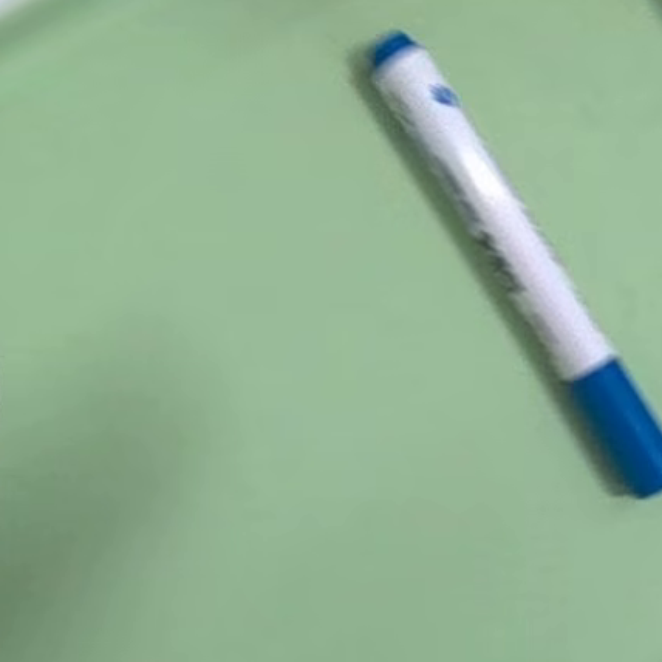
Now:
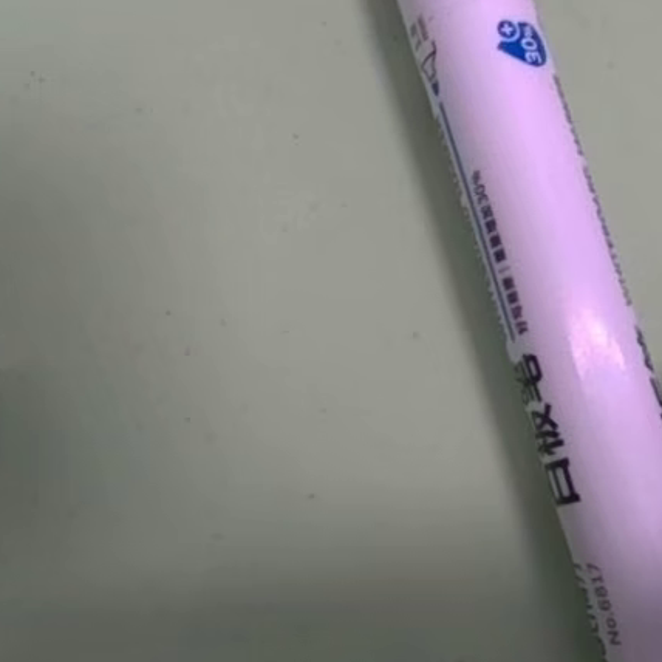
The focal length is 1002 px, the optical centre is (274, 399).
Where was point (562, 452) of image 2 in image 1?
[508, 270]
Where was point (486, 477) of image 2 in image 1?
[474, 293]
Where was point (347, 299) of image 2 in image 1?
[389, 229]
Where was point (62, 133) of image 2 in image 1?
[230, 185]
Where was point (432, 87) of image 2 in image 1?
[406, 123]
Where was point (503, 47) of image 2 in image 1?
[435, 99]
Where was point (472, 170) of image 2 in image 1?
[436, 158]
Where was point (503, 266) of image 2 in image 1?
[461, 197]
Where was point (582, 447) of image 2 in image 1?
[516, 265]
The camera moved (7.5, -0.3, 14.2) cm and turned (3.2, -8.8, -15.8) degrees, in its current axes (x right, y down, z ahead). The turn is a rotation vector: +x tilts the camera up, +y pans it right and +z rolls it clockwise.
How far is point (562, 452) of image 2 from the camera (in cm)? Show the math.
In image 1: (508, 270)
Lens distortion: small
Without the rotation = (508, 270) rotated by (-3.2, 8.8, 15.8) degrees = (695, 414)
Disparity in x = 695 − 562 = 133 px
Pixels from centre = 695 − 274 = 421 px
Depth = (focal length × move right − pixels from centre × move ahead) / disparity = (1002 × 7.5 − 421 × 14.2) / 133 = (7515 − 5978.2) / 133 = 1536.8 / 133 = 11.6 cm
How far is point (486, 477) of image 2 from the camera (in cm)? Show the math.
In image 1: (474, 293)
Lens distortion: small
Without the rotation = (474, 293) rotated by (-3.2, 8.8, 15.8) degrees = (653, 428)
Disparity in x = 653 − 486 = 167 px
Pixels from centre = 653 − 274 = 379 px
Depth = (focal length × move right − pixels from centre × move ahead) / disparity = (1002 × 7.5 − 379 × 14.2) / 167 = (7515 − 5381.8) / 167 = 2133.2 / 167 = 12.8 cm
